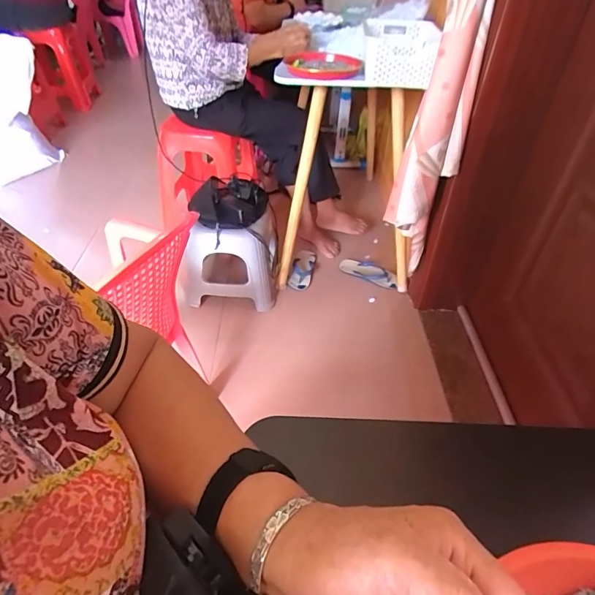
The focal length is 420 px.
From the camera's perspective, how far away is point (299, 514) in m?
0.215

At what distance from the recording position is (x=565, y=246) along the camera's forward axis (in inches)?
41.56

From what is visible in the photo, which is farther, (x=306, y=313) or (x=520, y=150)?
(x=306, y=313)

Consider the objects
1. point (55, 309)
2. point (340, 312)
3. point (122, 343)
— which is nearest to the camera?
point (55, 309)

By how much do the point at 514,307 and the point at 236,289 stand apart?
2.984 feet

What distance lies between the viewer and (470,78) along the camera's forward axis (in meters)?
0.987

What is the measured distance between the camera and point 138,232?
101.8 centimetres

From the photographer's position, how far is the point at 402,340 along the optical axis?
1.436 metres

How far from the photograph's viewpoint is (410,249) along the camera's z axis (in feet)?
4.927

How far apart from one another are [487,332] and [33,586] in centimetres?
151.5

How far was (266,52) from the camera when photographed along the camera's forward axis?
4.603 ft

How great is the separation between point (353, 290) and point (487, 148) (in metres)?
0.708

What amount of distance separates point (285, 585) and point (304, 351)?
1306 mm

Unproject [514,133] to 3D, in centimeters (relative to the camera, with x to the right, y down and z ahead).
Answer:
(52.6, -39.8, 102.3)

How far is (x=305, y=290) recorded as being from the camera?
1632 mm

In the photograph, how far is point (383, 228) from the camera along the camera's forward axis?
1837mm

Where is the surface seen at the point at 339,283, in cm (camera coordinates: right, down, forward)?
(16.5, -5.3, 165.4)

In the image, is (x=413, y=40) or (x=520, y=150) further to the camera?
(x=413, y=40)

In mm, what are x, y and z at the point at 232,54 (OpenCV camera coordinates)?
(-193, -724, 1256)

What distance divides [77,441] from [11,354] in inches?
2.38

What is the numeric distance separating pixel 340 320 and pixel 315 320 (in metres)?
0.095

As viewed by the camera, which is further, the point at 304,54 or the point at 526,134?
the point at 304,54

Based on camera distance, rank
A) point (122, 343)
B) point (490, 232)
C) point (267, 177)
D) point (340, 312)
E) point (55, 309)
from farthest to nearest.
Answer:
1. point (267, 177)
2. point (340, 312)
3. point (490, 232)
4. point (122, 343)
5. point (55, 309)
